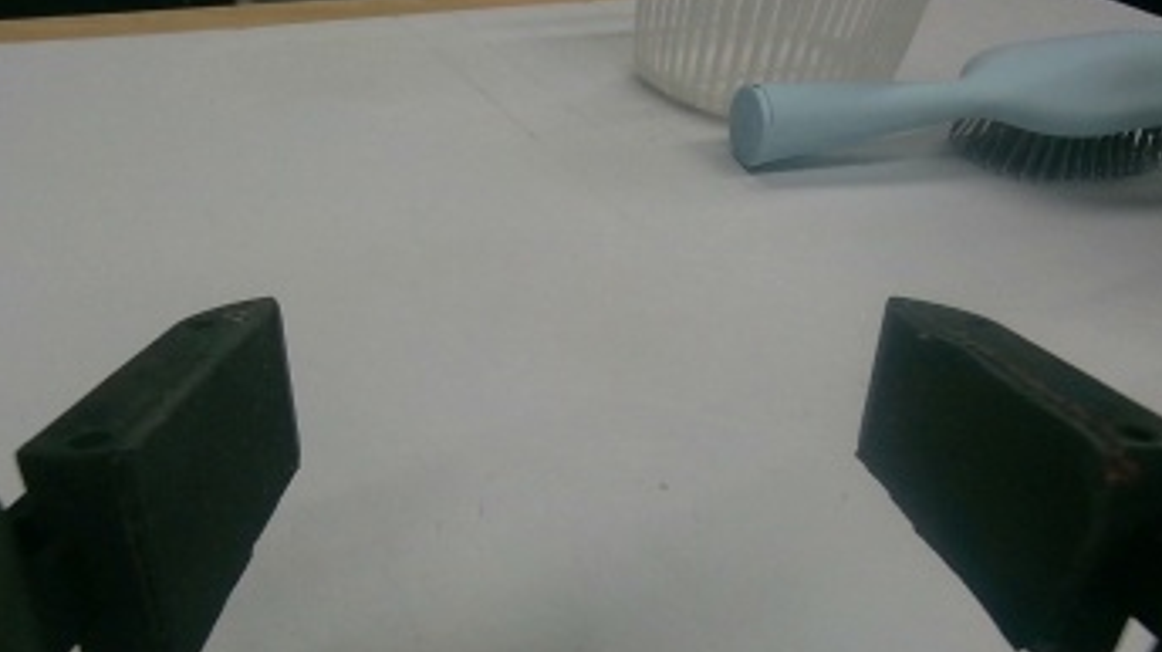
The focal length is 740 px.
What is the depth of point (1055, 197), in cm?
30.8
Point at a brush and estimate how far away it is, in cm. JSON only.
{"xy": [1092, 106], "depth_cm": 28.8}
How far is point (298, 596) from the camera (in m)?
0.14
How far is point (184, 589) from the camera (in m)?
0.07
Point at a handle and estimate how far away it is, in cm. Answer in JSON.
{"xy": [792, 119], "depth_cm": 27.6}
